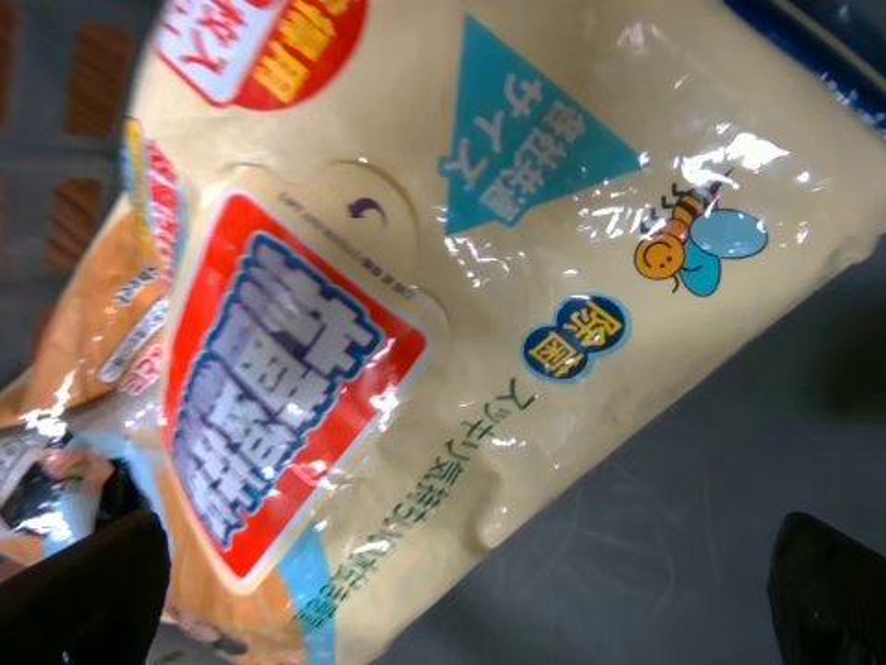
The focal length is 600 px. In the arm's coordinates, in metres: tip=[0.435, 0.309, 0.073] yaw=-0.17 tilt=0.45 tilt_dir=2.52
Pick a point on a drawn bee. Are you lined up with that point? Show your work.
Drawn bee: pixel (706, 233)
Where the gripper would land: (513, 467)
Offset right in the image: about 0.031 m
Offset up in the image: about 0.049 m
Image right, in the arm's axes = (cos(yaw), sin(yaw)) = (cos(-0.17), sin(-0.17)) = (0.986, -0.169)
Image up, in the arm's axes = (-sin(yaw), cos(yaw)) = (0.169, 0.986)
Move = offset right * image right + offset up * image up = 0.031 * (0.986, -0.169) + 0.049 * (0.169, 0.986) = (0.039, 0.043) m
New position = tip + move = (0.435, 0.309) + (0.039, 0.043) = (0.474, 0.352) m
Length of the move = sqrt(0.039^2 + 0.043^2) = 0.058 m
Lined up (within 0.02 m)? 0.058 >= 0.02, so no
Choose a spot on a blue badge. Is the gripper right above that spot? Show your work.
Blue badge: pixel (538, 150)
Where the gripper would land: (513, 467)
Offset right in the image: about 0.007 m
Offset up in the image: about 0.061 m
Image right, in the arm's axes = (cos(yaw), sin(yaw)) = (cos(-0.17), sin(-0.17)) = (0.986, -0.169)
Image up, in the arm's axes = (-sin(yaw), cos(yaw)) = (0.169, 0.986)
Move = offset right * image right + offset up * image up = 0.007 * (0.986, -0.169) + 0.061 * (0.169, 0.986) = (0.017, 0.059) m
New position = tip + move = (0.435, 0.309) + (0.017, 0.059) = (0.452, 0.368) m
Length of the move = sqrt(0.017^2 + 0.059^2) = 0.061 m
Lined up (within 0.02 m)? 0.061 >= 0.02, so no
